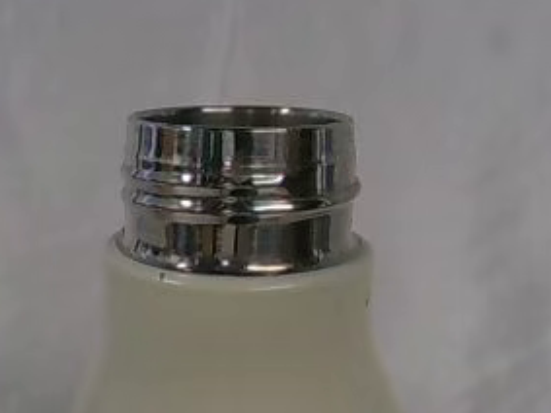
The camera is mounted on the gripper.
depth of pixel [222, 193]
Report lengths in centimetres. Round it. Spell it out.
=> Twelve centimetres
From where the camera is, is pixel [26, 267] the more distant one compared to pixel [256, 180]?
=> Yes
How far does the camera sit from pixel [263, 279]? Report lengths in centimetres. Round it. Spell it out.
=> Twelve centimetres
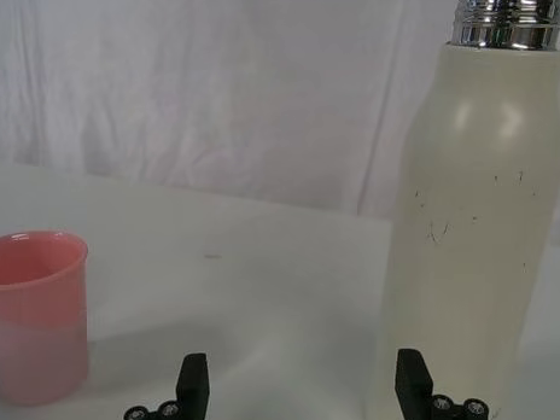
depth of the pink cup at [22, 314]
Report lengths in centimetres. Round it. Spell it out.
=> Twenty-four centimetres
From where the camera is, is pixel [305, 128] the more distant one compared to pixel [531, 88]?
=> Yes
How far does the camera sit from pixel [499, 108]? Report lengths in centimetres. Round it. Spell it out.
=> Seventeen centimetres
